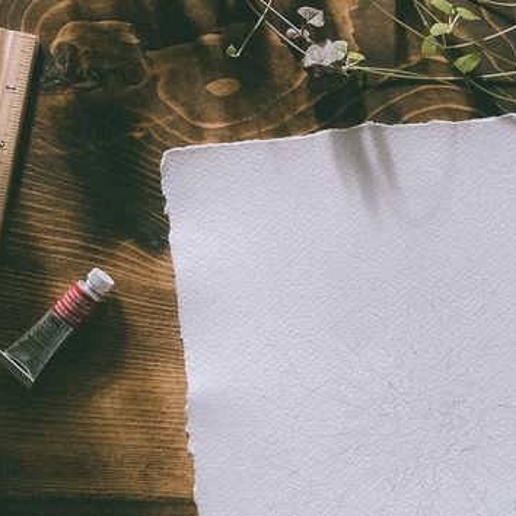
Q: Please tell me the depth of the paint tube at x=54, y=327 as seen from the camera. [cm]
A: 60.9 centimetres
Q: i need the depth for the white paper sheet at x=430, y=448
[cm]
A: 61.3 centimetres
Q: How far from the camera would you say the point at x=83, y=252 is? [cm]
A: 61.8 centimetres
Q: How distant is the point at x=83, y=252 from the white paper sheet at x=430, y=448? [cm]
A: 18.2 centimetres
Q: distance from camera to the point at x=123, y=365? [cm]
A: 61.7 centimetres
